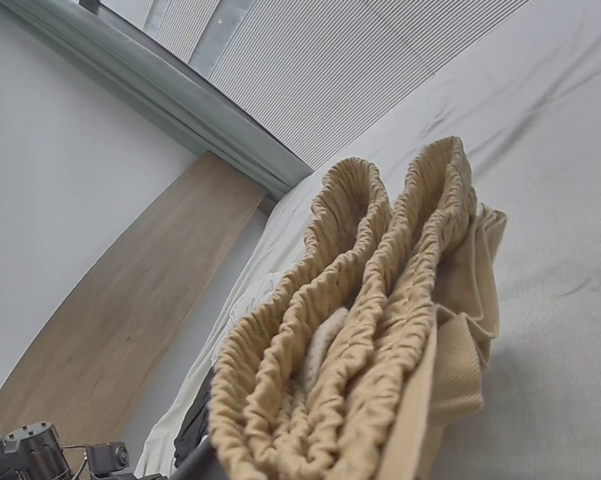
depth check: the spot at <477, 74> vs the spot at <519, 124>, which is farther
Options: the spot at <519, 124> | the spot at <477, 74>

the spot at <477, 74>

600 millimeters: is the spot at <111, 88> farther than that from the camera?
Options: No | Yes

Yes

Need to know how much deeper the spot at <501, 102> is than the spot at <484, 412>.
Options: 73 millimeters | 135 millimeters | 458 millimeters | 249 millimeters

249 millimeters

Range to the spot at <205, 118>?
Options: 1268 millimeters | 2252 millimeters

1268 millimeters

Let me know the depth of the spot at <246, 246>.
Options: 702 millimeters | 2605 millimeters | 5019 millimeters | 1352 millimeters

1352 millimeters

